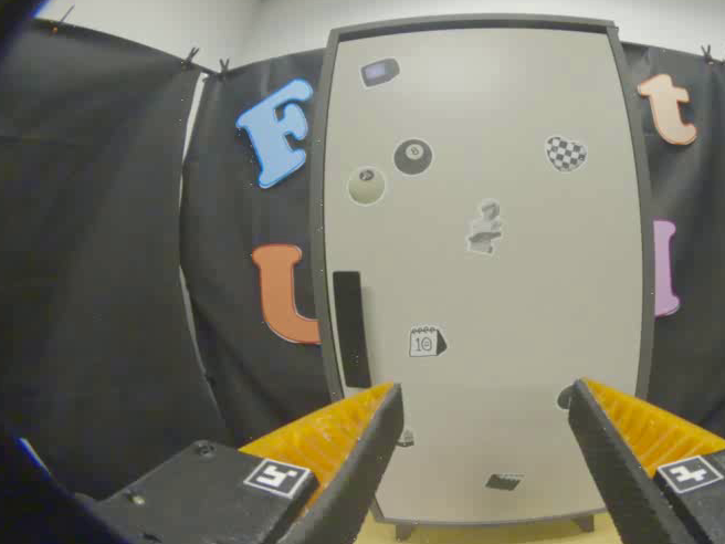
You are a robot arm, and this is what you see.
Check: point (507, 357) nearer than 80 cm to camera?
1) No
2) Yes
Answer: 2
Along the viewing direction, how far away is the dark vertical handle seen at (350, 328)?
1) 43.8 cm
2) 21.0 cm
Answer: 1
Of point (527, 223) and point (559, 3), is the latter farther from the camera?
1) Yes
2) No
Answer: 1
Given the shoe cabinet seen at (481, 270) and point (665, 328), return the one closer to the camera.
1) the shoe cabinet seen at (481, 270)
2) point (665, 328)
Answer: 1
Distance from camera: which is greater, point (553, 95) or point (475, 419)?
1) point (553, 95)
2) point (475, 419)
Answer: 2
